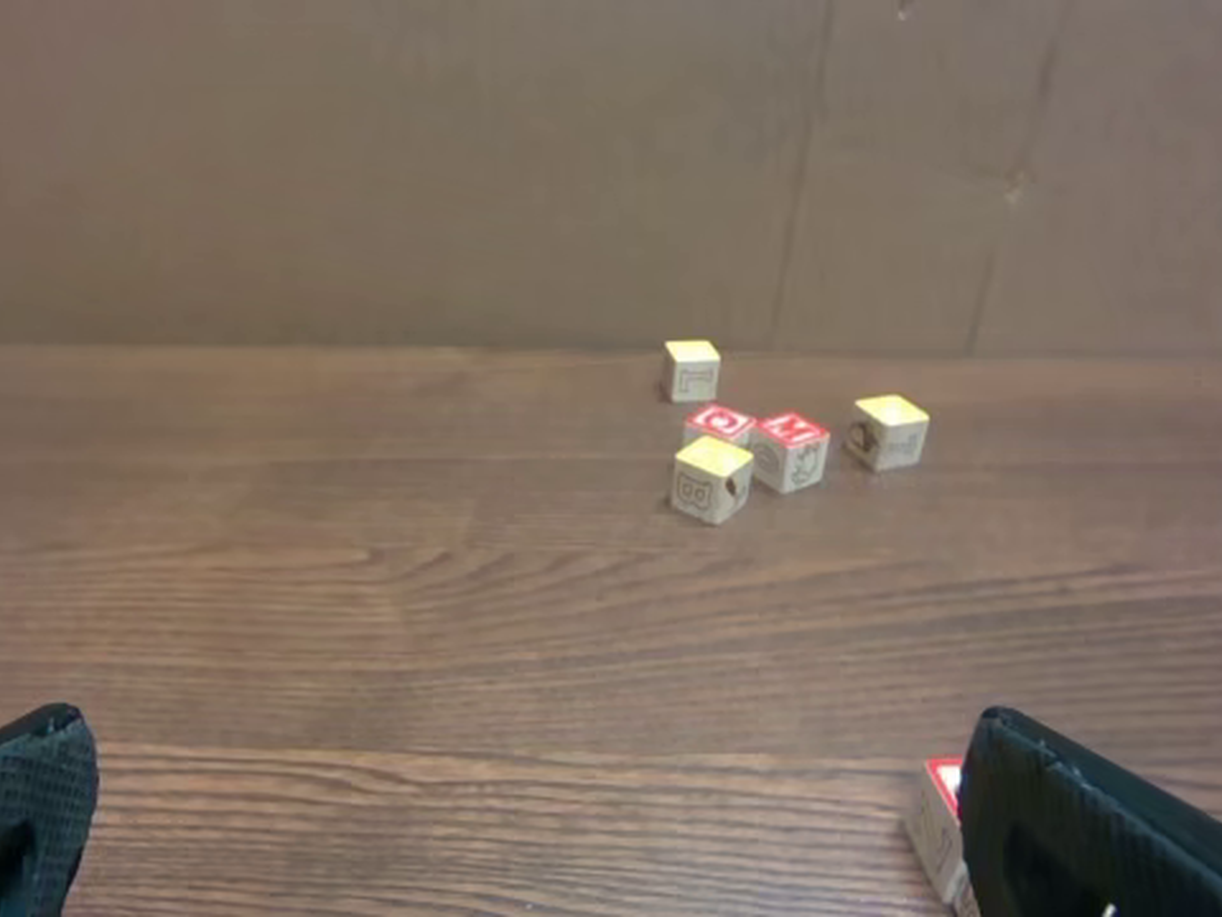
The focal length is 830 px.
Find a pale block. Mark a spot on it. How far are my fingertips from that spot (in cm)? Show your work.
Where the fingertips would meet: pixel (509, 753), depth: about 9.5 cm
Pale block: pixel (787, 436), depth: about 43.7 cm
Forward = object depth - fingertip depth = 43.7 - 9.5 = 34.2 cm
Right of the fingertips: about 14.4 cm
Down from the fingertips: about -4.6 cm
Distance = sqrt(forward^2 + right^2 + down^2) = sqrt(34.2^2 + 14.4^2 + (-4.6)^2) = 37.4 cm
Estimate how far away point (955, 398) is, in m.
0.55
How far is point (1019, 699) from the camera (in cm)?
32.1
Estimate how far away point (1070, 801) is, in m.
0.07
